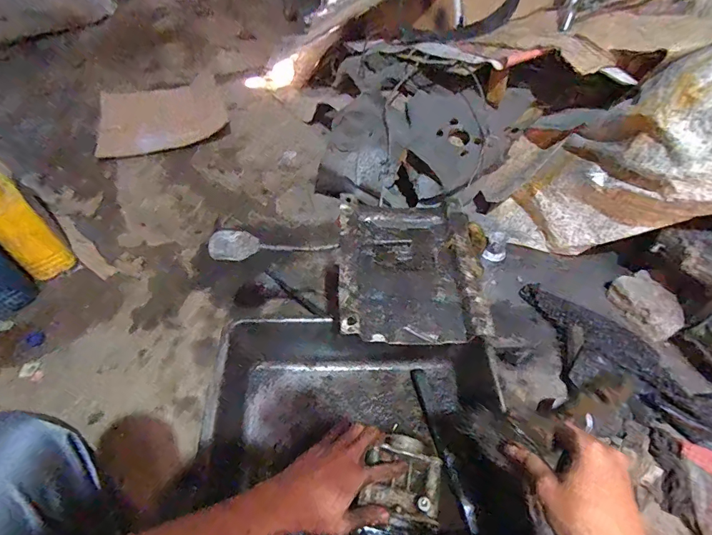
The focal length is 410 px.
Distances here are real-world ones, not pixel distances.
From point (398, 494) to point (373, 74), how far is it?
3.401 ft

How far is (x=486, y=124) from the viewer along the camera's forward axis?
0.995 metres

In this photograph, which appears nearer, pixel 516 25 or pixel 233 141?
pixel 516 25

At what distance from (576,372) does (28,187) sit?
1.360 metres

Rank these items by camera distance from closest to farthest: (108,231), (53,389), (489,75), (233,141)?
(53,389)
(489,75)
(108,231)
(233,141)

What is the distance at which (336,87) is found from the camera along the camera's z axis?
51.58 inches

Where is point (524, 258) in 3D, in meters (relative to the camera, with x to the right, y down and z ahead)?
(0.458, -0.025, 1.107)

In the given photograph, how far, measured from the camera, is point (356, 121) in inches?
43.44

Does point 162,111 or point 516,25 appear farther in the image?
point 162,111

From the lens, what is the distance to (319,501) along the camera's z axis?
405mm

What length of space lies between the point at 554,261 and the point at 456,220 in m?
0.667

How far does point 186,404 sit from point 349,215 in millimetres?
526

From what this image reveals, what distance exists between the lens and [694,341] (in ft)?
2.868

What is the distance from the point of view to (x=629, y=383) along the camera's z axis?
843 millimetres

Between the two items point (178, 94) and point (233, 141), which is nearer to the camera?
point (233, 141)

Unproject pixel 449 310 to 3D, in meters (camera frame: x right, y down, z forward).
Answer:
(0.117, 0.054, 0.507)

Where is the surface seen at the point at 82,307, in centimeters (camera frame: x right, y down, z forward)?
(-61.5, 9.1, 91.7)

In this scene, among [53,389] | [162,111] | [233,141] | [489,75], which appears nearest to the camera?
[53,389]

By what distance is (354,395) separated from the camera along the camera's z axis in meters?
0.658

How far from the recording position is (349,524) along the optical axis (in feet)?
1.361

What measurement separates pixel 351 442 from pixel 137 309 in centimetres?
68.0

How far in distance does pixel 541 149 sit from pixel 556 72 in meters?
0.180

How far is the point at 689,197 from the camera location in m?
0.725
